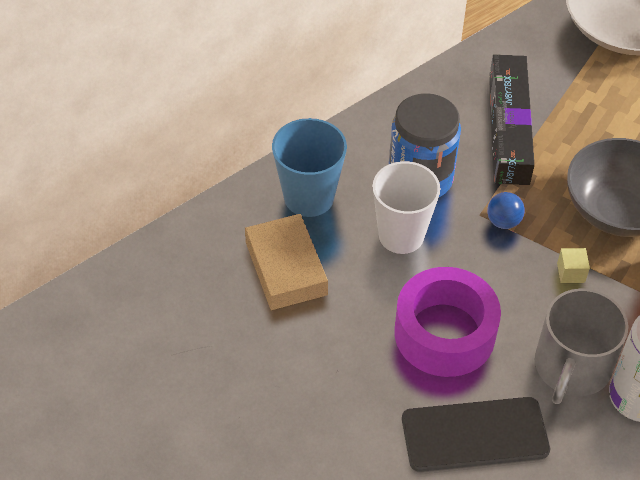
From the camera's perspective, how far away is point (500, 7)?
2.810m

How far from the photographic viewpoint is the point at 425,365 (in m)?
1.326

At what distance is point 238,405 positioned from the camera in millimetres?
1309

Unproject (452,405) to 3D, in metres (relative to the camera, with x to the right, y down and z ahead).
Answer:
(0.139, 0.174, 1.302)

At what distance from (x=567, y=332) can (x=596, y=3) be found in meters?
0.536

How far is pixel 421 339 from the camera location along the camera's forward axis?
1304 millimetres

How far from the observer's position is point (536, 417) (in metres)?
1.295

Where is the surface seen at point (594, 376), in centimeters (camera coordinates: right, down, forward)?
(28.5, 14.2, 128.9)

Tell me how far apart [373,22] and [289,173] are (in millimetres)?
773

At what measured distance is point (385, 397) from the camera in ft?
4.320

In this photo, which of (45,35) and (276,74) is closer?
(45,35)

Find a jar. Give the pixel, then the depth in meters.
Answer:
[427,135], 1.393 meters

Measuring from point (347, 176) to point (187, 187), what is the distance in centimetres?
61.3

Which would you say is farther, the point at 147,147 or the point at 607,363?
the point at 147,147

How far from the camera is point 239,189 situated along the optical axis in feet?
4.876

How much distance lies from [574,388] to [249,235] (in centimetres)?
39.6

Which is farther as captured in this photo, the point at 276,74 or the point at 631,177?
the point at 276,74

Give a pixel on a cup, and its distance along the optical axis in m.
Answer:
(309, 155), 1.468 m

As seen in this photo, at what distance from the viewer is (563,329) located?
1364 mm
